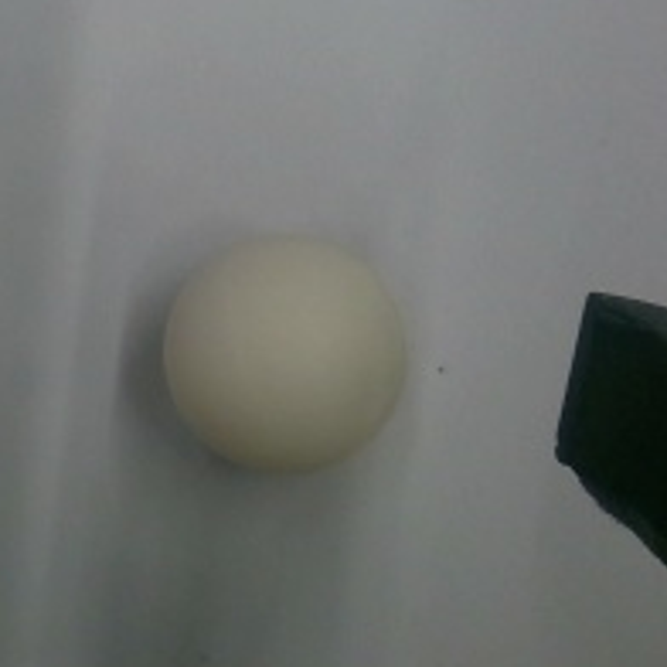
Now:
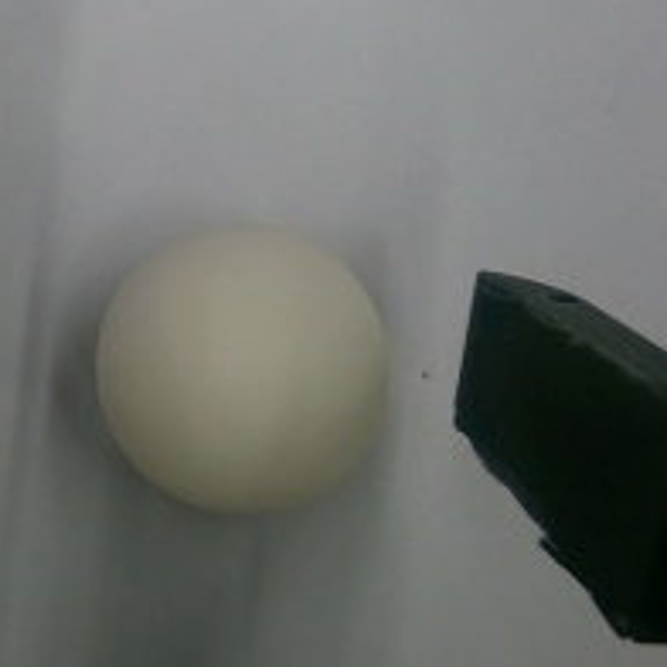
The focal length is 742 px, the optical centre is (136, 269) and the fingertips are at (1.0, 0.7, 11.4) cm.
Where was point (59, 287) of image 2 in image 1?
[112, 292]
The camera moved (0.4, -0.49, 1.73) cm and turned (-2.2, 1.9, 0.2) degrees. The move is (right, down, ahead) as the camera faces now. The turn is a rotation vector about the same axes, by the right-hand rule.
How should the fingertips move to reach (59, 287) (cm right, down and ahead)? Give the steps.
In image 1: (112, 292)
Lens distortion: small
With the camera's turn undone = (112, 292) rotated by (2.2, -1.9, -0.2) degrees = (87, 264)
Parallax in x = 87 − 59 = 28 px
Pixels from centre = 87 − 136 = -49 px
Depth = (focal length × move right − pixels from centre × move ahead) ÷ parallax = (742 × 0.4 − (-49) × 1.73) ÷ 28 = (296.8 − (-84.77)) ÷ 28 = 381.57 ÷ 28 = 13.6 cm
Right of the camera = (x − centre x) × depth ÷ focal length = (59 − 136) × 13.6 ÷ 742 = -1.4 cm
Down from the camera = (y − centre y) × depth ÷ focal length = (287 − 269) × 13.6 ÷ 742 = 0.3 cm
From the fingertips = (right, down, depth) − fingertips = (-1.4, 0.3, 13.6) − (1.0, 0.7, 11.4) = (-2.4, -0.4, 2.2) cm
Between the fingers? no
